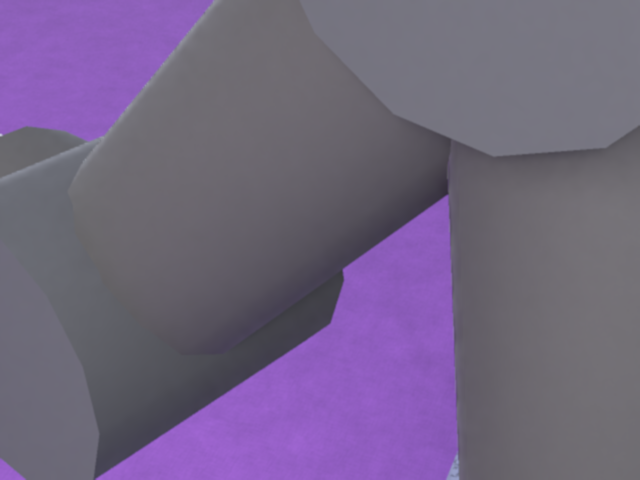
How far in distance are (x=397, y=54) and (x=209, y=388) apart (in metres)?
0.198

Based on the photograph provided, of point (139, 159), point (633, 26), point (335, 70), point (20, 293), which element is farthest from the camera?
point (20, 293)

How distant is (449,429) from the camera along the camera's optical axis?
4.787 ft

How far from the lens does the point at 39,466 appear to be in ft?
1.261

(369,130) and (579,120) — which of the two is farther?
(369,130)

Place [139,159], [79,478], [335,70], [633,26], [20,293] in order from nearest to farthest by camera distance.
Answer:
[633,26]
[335,70]
[139,159]
[20,293]
[79,478]

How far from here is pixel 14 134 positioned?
0.431 m

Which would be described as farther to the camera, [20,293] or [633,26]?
[20,293]

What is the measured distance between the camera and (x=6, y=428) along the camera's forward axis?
39.1 cm

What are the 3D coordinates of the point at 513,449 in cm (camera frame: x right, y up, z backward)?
(4.5, -4.9, -26.0)

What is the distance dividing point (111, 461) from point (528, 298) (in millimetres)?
176

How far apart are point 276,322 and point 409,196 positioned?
12.8 centimetres

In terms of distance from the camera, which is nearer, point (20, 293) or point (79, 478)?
point (20, 293)

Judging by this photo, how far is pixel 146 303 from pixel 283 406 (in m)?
1.163

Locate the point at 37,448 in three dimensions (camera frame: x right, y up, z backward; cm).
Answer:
(-9.6, -7.1, -37.9)

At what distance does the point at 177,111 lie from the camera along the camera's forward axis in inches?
11.61

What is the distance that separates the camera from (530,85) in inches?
7.73

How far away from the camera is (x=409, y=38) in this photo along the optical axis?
211mm

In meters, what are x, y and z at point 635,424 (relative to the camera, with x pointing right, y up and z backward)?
(0.069, -0.040, -0.242)

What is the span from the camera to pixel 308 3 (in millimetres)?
225

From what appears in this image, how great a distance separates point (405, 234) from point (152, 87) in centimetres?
155.4

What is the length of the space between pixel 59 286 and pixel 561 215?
6.65 inches

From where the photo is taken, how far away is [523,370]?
249mm
